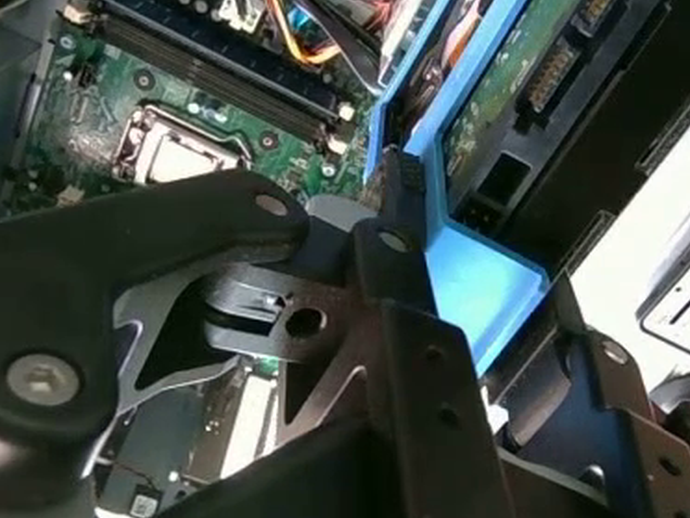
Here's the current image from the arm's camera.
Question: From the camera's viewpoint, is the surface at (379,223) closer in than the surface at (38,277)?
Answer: No

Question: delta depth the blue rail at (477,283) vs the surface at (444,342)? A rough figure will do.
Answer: Estimated 4 cm.

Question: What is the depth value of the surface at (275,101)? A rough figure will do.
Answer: The depth is 41 cm.

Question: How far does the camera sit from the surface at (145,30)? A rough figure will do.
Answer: It's roughly 40 cm from the lens.

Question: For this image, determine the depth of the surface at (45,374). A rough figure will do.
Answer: 7 cm, roughly.

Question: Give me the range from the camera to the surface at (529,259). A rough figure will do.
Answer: 13 cm, roughly.

